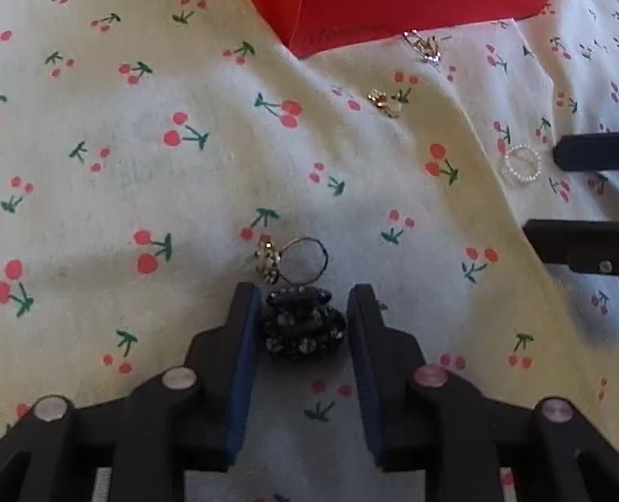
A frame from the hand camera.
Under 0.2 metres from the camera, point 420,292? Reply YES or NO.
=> YES
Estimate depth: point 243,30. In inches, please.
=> 5.7 inches
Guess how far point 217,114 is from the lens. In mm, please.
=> 138 millimetres
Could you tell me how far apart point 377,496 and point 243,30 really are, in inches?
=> 6.6 inches
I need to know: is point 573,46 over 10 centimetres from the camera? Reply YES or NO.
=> YES
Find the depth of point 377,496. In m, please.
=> 0.111 metres
